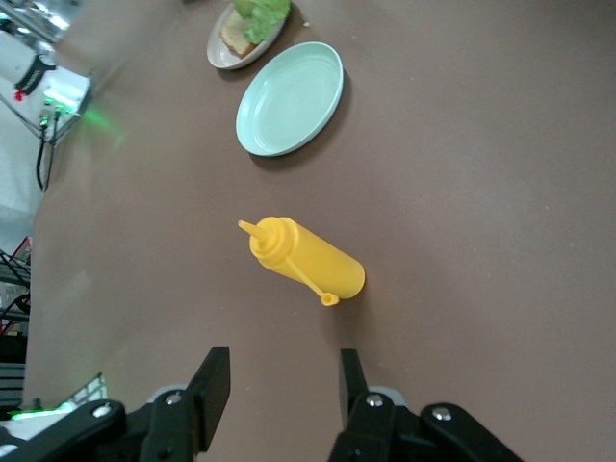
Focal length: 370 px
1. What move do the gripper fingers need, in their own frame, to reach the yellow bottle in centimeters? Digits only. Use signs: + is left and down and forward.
[0.9, -2.9, 15.6]
